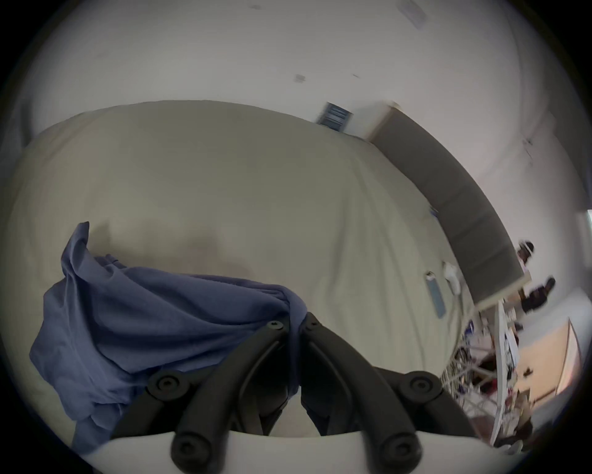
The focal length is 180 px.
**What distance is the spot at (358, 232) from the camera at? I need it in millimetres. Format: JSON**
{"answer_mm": 370}

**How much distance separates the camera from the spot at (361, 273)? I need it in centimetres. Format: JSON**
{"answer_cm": 31.0}

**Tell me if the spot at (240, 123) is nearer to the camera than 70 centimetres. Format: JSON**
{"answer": true}

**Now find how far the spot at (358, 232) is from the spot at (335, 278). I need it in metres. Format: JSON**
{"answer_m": 0.142}

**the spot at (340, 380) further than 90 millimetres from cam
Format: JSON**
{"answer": false}

